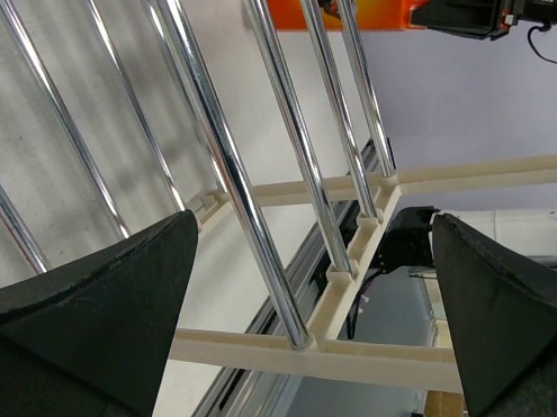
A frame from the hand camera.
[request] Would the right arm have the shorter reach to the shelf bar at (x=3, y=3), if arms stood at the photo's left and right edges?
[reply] No.
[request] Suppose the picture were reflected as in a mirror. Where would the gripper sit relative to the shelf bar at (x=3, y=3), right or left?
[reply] Left.
